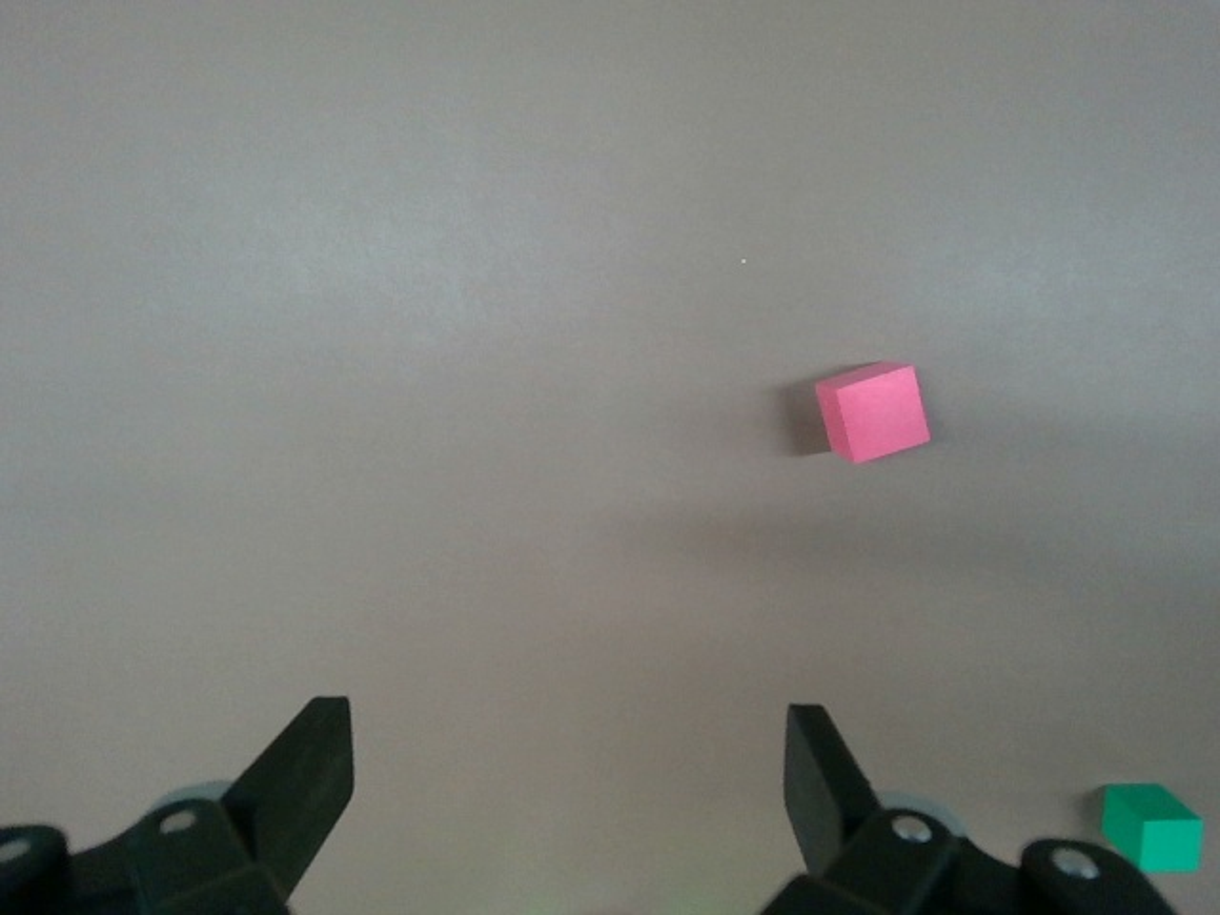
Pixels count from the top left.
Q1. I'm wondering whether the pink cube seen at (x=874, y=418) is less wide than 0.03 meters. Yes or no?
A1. no

